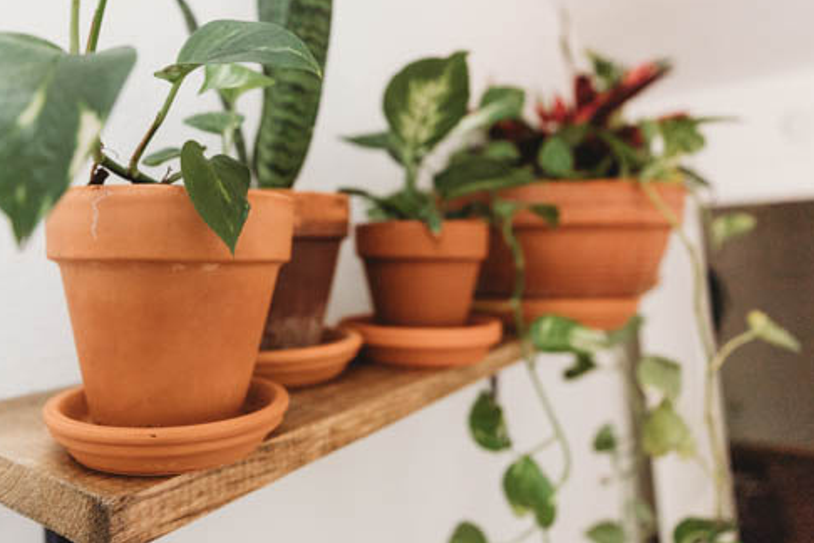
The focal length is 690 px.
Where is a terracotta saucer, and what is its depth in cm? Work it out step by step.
Position in the image: (164, 439)
Endpoints: (56, 441), (275, 428)
Apparent size = sqrt((275 - 56)^2 + (441 - 428)^2) = 219 px
Physical size ≈ 10.3 cm
Depth = focal length * physical size / apparent size = 690 * 10.3 / 219 = 32.5 cm
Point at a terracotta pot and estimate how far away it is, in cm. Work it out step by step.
Position in the image: (164, 300)
Endpoints: (141, 185), (190, 423)
Apparent size = sqrt((190 - 141)^2 + (423 - 185)^2) = 243 px
Physical size ≈ 11.8 cm
Depth = focal length * physical size / apparent size = 690 * 11.8 / 243 = 33.5 cm
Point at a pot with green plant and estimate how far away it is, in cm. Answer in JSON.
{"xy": [288, 139], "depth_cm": 46.7}
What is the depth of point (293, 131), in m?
0.47
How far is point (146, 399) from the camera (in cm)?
33.6
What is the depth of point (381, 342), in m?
0.57
